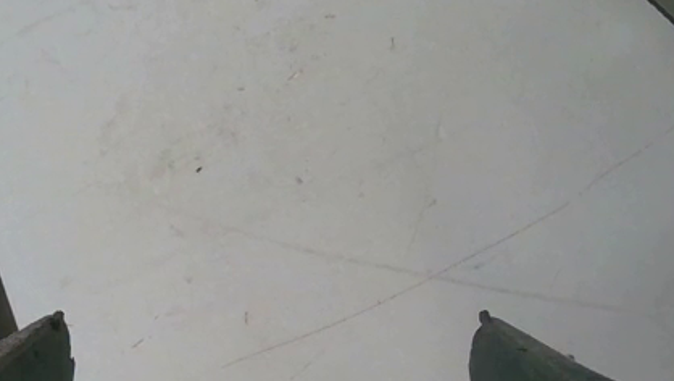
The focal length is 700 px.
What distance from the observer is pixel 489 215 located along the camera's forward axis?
0.359 metres

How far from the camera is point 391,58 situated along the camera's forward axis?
15.07 inches

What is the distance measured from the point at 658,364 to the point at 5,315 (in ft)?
1.088

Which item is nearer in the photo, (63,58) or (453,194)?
(453,194)

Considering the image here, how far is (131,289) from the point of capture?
353 mm

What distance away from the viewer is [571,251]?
0.353m

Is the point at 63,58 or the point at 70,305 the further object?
the point at 63,58

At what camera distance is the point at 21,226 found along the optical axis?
0.364 meters

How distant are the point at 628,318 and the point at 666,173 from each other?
7.6 cm

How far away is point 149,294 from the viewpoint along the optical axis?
1.156 ft

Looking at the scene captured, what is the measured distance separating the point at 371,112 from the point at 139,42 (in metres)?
0.136

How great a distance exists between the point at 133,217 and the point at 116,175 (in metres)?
0.025

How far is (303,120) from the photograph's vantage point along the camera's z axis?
0.375m

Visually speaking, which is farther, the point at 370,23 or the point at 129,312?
the point at 370,23

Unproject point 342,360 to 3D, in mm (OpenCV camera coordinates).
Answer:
(2, 84, 341)

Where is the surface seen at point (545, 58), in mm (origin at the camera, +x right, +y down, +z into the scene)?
(108, -68, 380)

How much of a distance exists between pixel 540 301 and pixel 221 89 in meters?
0.199

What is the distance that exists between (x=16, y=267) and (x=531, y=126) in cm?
28.1

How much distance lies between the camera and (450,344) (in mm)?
342

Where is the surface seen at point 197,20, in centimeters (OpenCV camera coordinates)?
(-7.9, -9.4, 39.2)

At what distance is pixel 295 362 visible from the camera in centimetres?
34.1
